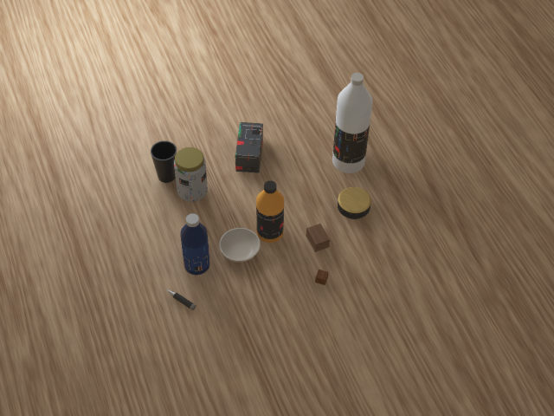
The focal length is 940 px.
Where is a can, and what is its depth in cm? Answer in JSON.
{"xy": [354, 203], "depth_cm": 239.3}
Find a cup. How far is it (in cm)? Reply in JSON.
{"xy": [164, 160], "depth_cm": 238.9}
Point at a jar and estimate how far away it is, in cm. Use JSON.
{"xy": [190, 174], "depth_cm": 234.4}
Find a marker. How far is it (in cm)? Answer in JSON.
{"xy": [183, 300], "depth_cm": 223.3}
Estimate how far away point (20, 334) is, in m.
2.187
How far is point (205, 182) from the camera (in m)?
2.408
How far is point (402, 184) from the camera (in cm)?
247.8
